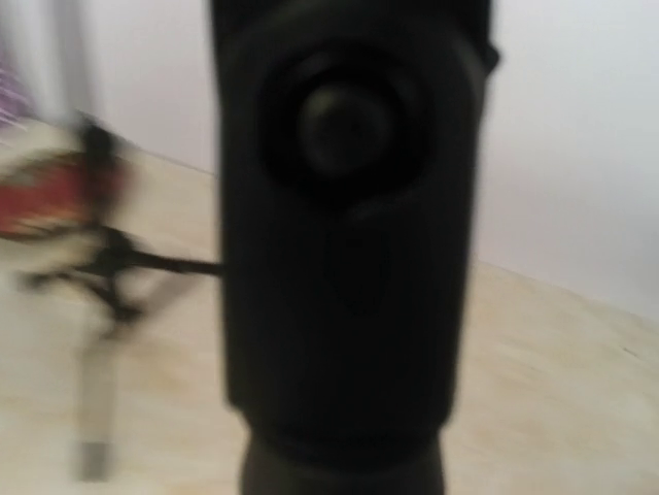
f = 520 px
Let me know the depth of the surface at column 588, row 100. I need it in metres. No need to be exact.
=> 0.32
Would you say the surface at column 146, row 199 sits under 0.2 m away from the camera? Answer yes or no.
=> no
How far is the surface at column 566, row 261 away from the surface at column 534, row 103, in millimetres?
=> 126
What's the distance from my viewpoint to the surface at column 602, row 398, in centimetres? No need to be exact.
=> 31
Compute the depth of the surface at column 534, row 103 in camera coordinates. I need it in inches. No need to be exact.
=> 13
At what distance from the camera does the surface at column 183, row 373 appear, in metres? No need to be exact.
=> 0.32
